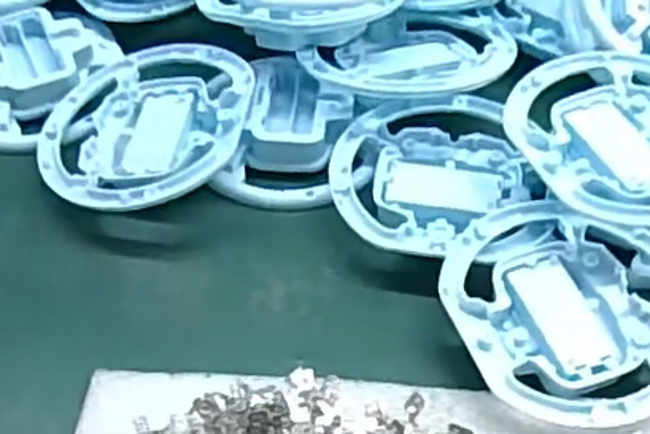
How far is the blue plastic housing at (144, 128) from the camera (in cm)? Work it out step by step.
Edges: (40, 177), (254, 70)
Actual size ≈ 11.1 cm
Size in the image = √((254 − 40)² + (177 − 70)²) = 239 px
Focal length ≈ 930 px
Distance from the camera = focal length × actual size ÷ size in the image = 930 × 11.1 ÷ 239 = 43.2 cm
